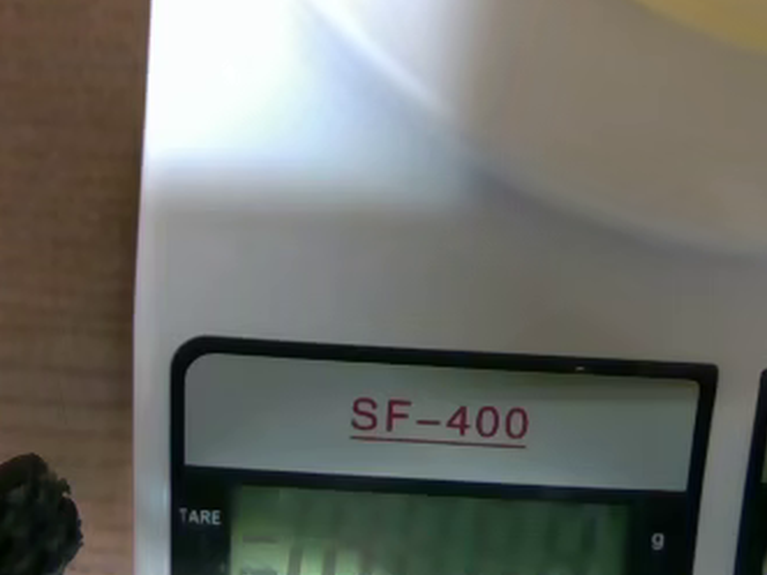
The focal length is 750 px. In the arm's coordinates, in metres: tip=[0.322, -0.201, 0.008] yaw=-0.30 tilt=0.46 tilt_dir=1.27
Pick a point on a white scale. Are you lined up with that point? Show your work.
White scale: at (393, 296)
Going straight down, the gripper lands at: (425, 514)
Gap right in the image: about -0.003 m
Gap up in the image: about 0.028 m
Image right, in the arm's axes = (cos(yaw), sin(yaw)) = (cos(-0.30), sin(-0.30)) = (0.955, -0.296)
Image up, in the arm's axes = (-sin(yaw), cos(yaw)) = (0.296, 0.955)
Move = gap right * image right + gap up * image up = -0.003 * (0.955, -0.296) + 0.028 * (0.296, 0.955) = (0.005, 0.028) m
Goal = tip + move = (0.322, -0.201) + (0.005, 0.028) = (0.327, -0.173) m
Distance to move = sqrt(0.005^2 + 0.028^2) = 0.028 m
Lined up (within 0.02 m)? 0.028 >= 0.02, so no
